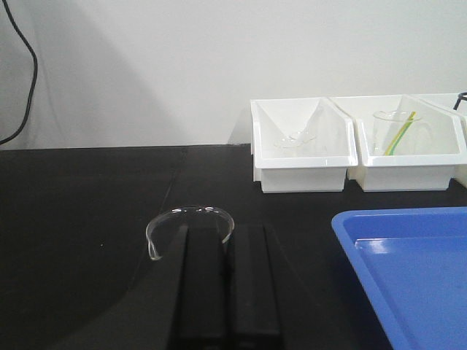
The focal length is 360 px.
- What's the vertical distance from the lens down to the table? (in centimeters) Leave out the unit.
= 26.1
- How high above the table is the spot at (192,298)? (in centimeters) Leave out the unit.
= 20.3
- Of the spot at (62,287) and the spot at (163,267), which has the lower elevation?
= spot at (62,287)
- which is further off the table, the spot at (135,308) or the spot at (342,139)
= spot at (135,308)
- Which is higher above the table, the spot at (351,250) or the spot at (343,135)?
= spot at (343,135)
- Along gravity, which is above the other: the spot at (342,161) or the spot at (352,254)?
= spot at (342,161)
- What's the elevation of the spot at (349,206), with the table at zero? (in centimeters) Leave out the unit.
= 0.0
